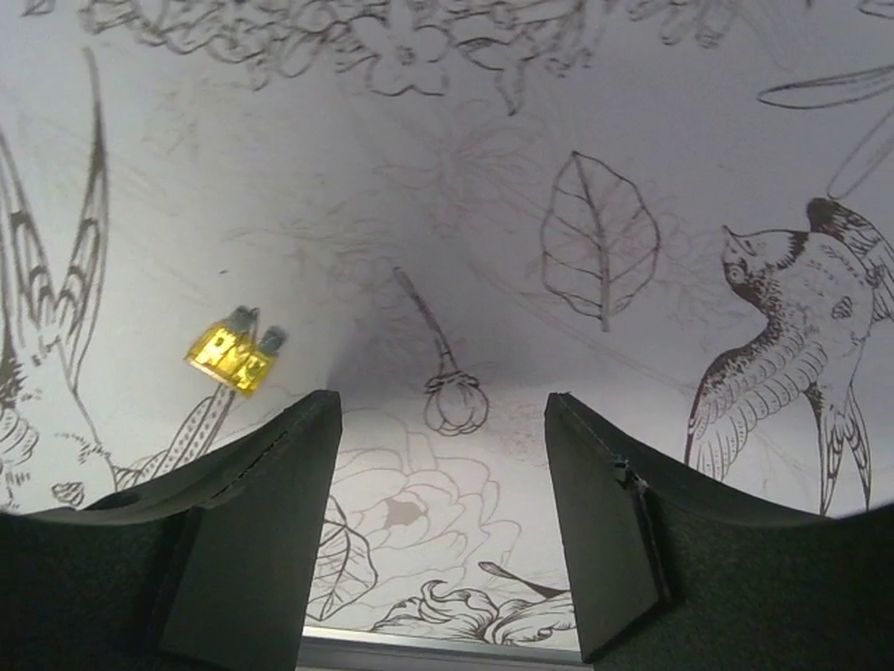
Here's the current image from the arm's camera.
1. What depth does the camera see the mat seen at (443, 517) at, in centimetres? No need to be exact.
Roughly 18 cm from the viewpoint.
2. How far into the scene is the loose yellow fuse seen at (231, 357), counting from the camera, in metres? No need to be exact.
Close to 0.14 m.
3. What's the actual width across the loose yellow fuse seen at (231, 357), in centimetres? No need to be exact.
Close to 2 cm.
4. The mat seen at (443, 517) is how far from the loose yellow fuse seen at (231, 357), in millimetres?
About 84 mm apart.
